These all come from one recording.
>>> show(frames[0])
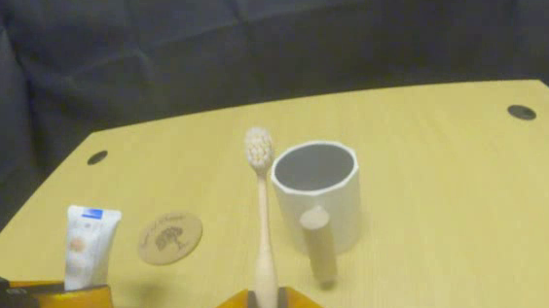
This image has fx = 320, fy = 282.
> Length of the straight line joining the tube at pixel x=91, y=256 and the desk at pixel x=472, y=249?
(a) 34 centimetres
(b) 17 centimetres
a
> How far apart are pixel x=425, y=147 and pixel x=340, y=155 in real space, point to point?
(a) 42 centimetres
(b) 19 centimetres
b
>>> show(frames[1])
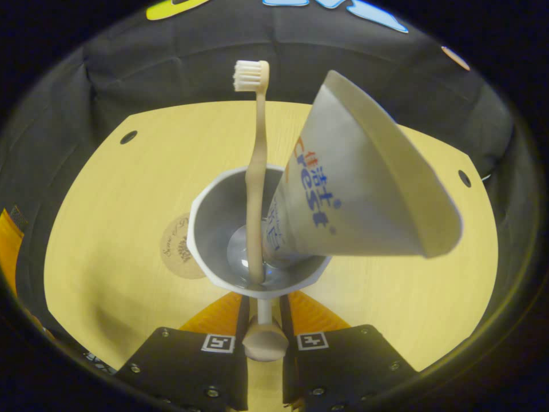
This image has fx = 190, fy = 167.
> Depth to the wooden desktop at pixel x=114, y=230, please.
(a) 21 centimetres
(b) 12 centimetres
a
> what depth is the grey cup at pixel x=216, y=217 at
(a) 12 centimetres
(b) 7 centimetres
a
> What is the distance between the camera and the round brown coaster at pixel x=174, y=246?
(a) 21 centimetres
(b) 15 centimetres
a
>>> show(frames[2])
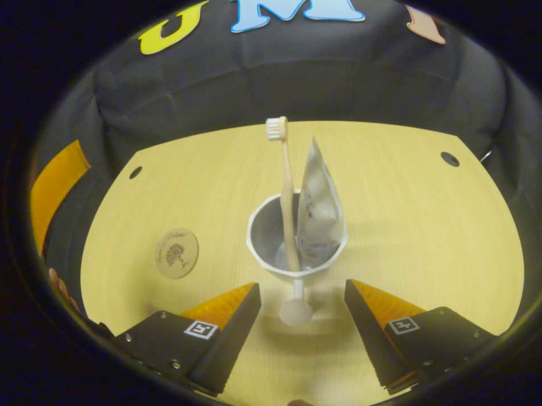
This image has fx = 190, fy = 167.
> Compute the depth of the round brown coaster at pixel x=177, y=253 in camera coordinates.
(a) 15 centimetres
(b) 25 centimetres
b
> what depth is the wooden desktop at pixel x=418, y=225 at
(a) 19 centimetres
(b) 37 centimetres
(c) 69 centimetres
a
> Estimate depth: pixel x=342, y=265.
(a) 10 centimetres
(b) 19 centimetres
b
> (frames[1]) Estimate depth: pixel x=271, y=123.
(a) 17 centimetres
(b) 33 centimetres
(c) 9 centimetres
b
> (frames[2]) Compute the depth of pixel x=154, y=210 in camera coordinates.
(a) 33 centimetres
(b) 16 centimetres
a
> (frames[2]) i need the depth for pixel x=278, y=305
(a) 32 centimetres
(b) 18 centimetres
b
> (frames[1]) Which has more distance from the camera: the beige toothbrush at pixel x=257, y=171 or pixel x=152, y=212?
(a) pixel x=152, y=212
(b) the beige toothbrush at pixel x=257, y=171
a
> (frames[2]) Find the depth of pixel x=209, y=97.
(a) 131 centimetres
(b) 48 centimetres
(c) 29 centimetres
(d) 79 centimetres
b
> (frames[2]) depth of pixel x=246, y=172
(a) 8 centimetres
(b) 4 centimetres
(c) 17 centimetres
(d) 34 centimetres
d
